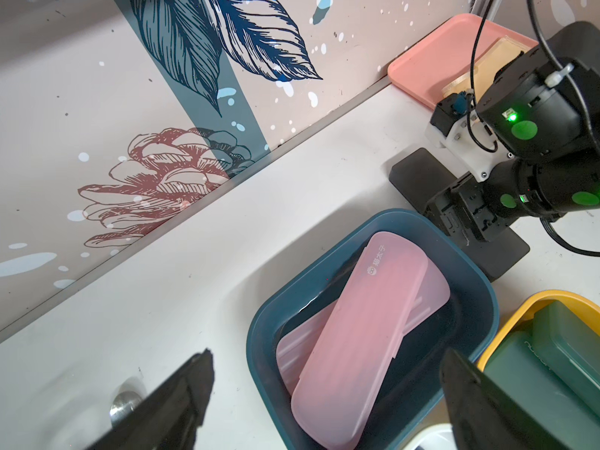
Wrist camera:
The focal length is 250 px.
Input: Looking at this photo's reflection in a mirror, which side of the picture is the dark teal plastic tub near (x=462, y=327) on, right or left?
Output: left
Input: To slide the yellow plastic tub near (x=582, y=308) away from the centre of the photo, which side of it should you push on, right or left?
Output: left
